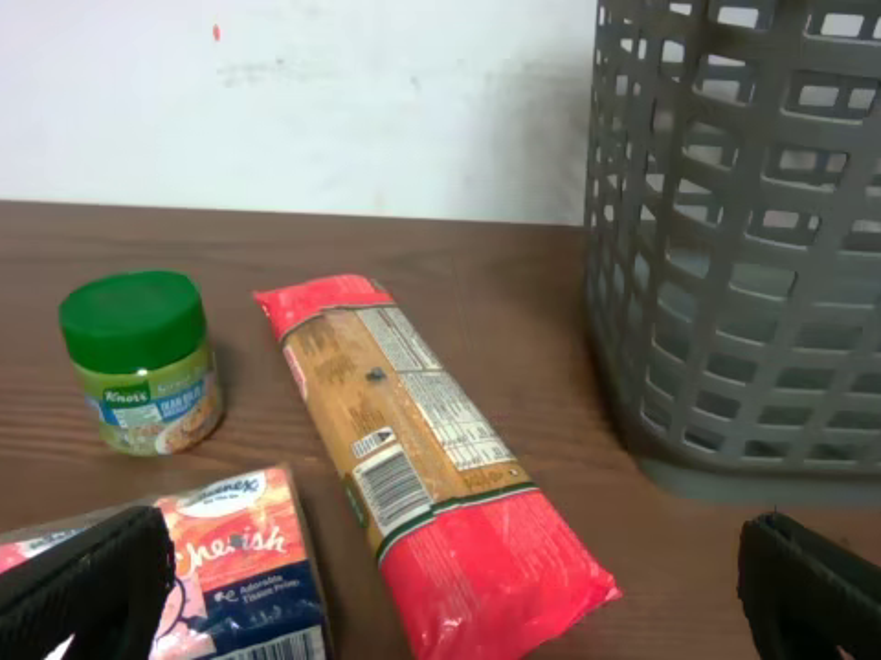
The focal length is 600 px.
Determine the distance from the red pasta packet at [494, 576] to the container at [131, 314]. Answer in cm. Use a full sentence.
In the real scene, the red pasta packet at [494, 576] and the container at [131, 314] are separated by 21.2 cm, point to point.
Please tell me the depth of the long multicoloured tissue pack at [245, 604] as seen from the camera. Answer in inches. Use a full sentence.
Measured from the camera, the long multicoloured tissue pack at [245, 604] is 7.9 in away.
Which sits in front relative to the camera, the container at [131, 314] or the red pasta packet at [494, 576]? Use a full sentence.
The nearer to the camera, of the container at [131, 314] and the red pasta packet at [494, 576], is the red pasta packet.
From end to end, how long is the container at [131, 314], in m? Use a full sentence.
Judging from the image, the container at [131, 314] is about 0.099 m long.
